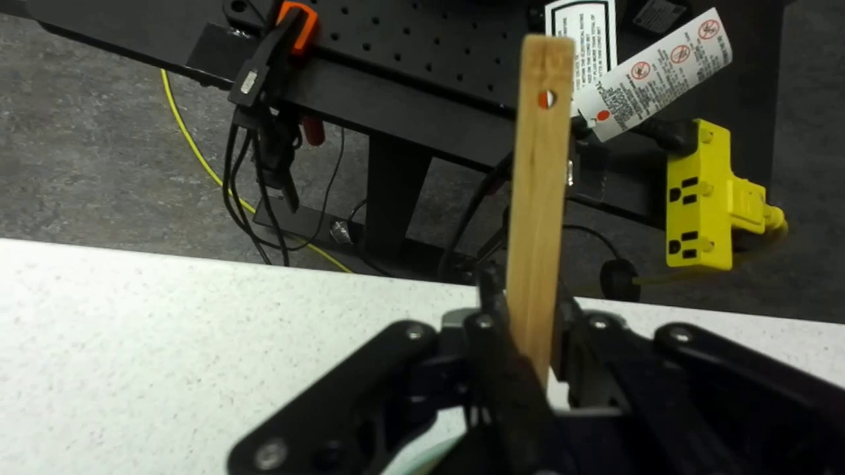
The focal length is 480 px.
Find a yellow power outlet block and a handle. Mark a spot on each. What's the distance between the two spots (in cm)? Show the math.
Yellow power outlet block: pixel (699, 198), depth ≈ 33.6 cm
Handle: pixel (539, 198), depth ≈ 13.2 cm
Offset across the image ≈ 16.0 cm
Depth offset = 33.6 - 13.2 = 20.4 cm
Distance = √(offset across the image² + depth offset²) = √(16.0² + 20.4²) = 25.9 cm
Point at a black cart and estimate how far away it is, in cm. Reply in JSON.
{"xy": [423, 98], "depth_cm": 37.8}
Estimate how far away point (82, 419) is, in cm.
26.6
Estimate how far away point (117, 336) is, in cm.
27.8
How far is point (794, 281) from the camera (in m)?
1.314
